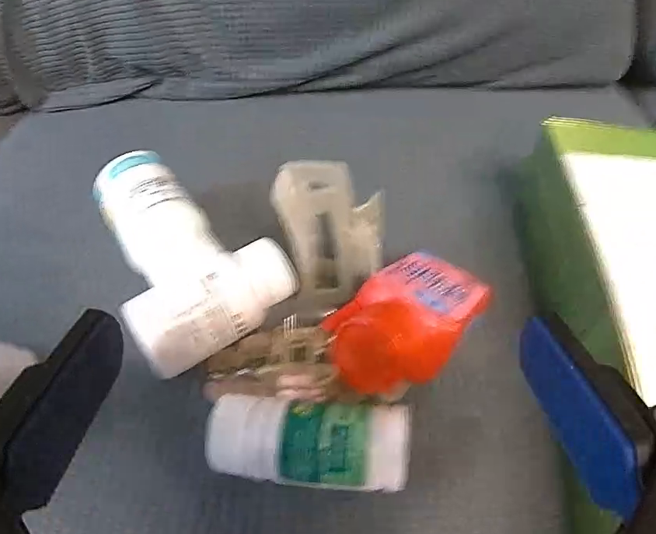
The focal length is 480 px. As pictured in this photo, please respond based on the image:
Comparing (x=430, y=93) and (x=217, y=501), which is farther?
(x=430, y=93)

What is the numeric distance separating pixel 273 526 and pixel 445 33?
348mm

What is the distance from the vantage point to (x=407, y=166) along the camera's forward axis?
33.1cm

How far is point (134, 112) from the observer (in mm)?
399

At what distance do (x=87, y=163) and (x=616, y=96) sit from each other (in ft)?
1.63

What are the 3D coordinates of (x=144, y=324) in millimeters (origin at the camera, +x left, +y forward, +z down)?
(81, 201, 28)

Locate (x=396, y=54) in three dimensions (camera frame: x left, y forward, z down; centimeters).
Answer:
(-5.6, 35.1, -16.7)

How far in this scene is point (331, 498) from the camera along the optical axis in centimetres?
19.3

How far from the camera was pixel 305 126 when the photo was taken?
36.7cm

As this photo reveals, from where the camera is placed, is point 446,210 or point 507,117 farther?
point 507,117

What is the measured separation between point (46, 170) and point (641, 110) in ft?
1.85

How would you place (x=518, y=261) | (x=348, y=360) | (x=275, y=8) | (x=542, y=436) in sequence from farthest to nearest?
(x=275, y=8) > (x=518, y=261) > (x=542, y=436) > (x=348, y=360)

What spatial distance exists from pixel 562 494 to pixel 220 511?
15.1 centimetres

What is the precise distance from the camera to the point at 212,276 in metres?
0.22

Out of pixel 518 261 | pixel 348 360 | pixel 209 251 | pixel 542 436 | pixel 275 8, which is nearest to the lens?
pixel 348 360

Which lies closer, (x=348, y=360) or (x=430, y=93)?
(x=348, y=360)

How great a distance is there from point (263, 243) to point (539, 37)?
28.3 centimetres

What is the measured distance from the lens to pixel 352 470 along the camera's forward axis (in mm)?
163

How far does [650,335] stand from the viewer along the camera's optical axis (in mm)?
228

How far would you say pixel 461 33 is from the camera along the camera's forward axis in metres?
0.33

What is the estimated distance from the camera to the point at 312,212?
19.5 centimetres

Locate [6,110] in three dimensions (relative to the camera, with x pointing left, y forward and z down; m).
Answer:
(0.368, 0.431, -0.160)

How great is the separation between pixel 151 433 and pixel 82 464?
41 millimetres
